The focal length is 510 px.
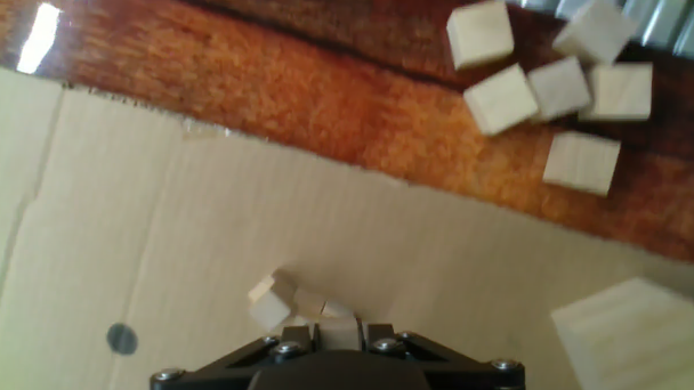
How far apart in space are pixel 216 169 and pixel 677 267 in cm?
30.6

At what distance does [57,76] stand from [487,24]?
0.917 feet

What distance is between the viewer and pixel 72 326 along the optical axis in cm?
35.1

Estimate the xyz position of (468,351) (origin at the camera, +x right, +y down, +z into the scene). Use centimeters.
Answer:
(8.0, 10.3, 34.0)

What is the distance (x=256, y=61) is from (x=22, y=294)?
224 millimetres

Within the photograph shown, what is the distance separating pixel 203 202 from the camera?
0.34 meters

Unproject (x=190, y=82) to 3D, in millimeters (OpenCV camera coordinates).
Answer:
(-104, -74, 341)

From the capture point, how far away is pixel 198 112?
0.34 metres

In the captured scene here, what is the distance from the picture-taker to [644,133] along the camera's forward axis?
330 mm

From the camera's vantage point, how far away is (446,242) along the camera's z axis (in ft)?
1.11

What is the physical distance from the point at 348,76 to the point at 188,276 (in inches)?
6.67

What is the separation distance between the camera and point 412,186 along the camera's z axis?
1.102 feet

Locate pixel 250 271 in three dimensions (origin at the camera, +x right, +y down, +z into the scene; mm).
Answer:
(-64, 51, 342)

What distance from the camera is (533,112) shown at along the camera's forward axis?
0.30 meters

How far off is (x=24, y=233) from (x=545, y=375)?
359mm

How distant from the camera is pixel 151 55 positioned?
0.34m

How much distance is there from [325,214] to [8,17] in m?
0.25

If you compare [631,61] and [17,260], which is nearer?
[631,61]

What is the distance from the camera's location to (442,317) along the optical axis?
34.0 centimetres
